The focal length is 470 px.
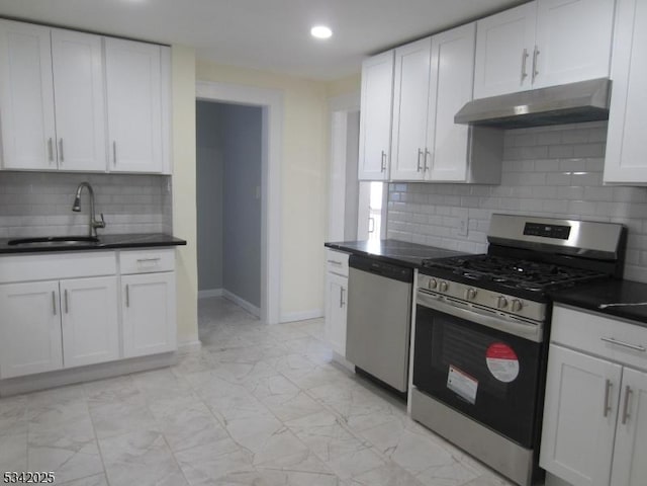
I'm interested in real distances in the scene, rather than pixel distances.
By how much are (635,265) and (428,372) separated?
3.89ft

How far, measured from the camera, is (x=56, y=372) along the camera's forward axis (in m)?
3.20

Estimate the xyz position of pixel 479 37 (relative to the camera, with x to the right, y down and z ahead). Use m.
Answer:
(0.90, -1.19, 2.75)

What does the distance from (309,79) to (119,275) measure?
2547 millimetres

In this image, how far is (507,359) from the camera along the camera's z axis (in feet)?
7.28

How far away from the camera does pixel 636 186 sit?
87.0 inches

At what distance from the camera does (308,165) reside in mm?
4676

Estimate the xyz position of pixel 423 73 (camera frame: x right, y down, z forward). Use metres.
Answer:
(0.66, -1.12, 3.14)

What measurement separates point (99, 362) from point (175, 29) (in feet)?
7.72

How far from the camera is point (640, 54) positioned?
2023 millimetres

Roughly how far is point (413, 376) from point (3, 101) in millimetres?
3133

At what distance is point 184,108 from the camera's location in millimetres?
3686

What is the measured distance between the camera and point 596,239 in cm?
241

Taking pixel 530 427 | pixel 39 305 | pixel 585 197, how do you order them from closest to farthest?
1. pixel 530 427
2. pixel 585 197
3. pixel 39 305

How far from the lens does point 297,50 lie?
3.62m

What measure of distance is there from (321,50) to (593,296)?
2.59 meters

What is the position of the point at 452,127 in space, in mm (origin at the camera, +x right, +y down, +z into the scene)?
(799, -718, 2939)

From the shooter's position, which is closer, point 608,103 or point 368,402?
point 608,103

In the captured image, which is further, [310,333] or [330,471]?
[310,333]

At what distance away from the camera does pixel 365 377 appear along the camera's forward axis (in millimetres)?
3373

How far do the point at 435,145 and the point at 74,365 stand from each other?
2.82 m

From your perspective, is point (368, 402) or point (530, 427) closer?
point (530, 427)

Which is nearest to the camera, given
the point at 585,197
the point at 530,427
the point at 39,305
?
the point at 530,427
